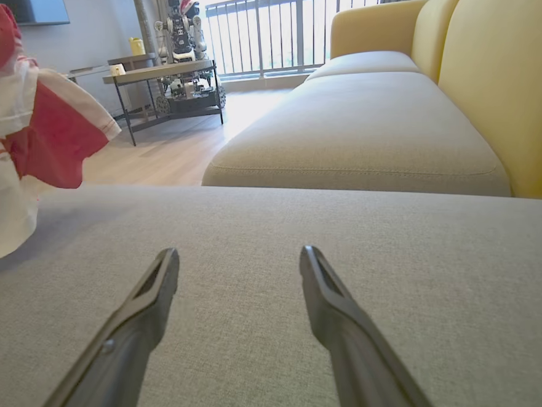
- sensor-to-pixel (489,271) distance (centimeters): 23.4
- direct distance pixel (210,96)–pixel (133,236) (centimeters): 244.3
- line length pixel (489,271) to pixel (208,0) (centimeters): 382.4
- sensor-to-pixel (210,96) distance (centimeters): 253.3
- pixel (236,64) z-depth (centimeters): 345.5
